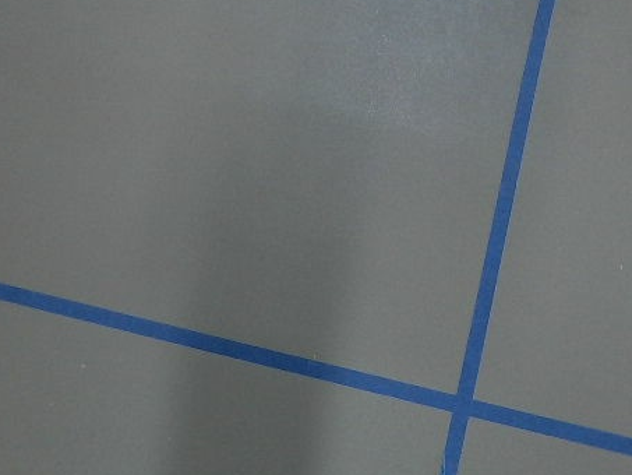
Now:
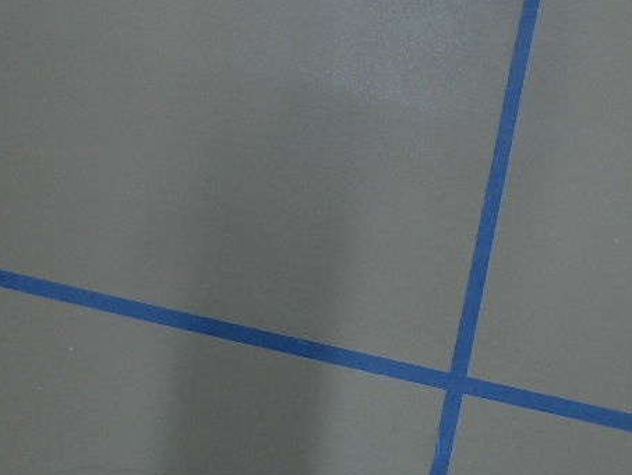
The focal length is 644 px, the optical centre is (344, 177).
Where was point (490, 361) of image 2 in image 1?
[496, 384]
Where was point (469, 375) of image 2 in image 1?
[475, 397]
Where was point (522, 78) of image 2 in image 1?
[530, 106]
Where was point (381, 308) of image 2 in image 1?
[390, 330]
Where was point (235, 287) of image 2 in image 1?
[245, 307]
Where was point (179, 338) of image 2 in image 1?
[190, 357]
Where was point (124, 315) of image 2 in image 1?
[136, 333]
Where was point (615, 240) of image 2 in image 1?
[620, 267]
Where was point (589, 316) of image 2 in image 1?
[594, 341]
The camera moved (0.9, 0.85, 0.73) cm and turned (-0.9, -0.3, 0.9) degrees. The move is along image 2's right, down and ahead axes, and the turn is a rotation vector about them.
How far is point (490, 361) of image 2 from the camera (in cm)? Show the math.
In image 1: (496, 384)
Lens distortion: small
Corrected for the turn = (496, 384) rotated by (0.9, 0.3, -0.9) degrees = (502, 371)
Disparity in x = 502 − 490 = 12 px
Pixels from centre = 502 − 344 = 158 px
Depth = (focal length × move right − pixels from centre × move ahead) / disparity = (644 × 0.9 − 158 × 0.73) / 12 = (579.6 − 115.34) / 12 = 464.26 / 12 = 38.7 cm
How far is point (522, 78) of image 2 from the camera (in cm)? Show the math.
In image 1: (530, 106)
Lens distortion: small
Corrected for the turn = (530, 106) rotated by (0.9, 0.3, -0.9) degrees = (533, 93)
Disparity in y = 93 − 78 = 15 px
Pixels from centre = 93 − 177 = -84 px
Depth = (focal length × move down − pixels from centre × move ahead) / disparity = (644 × 0.85 − (-84) × 0.73) / 15 = (547.4 − (-61.32)) / 15 = 608.72 / 15 = 40.6 cm
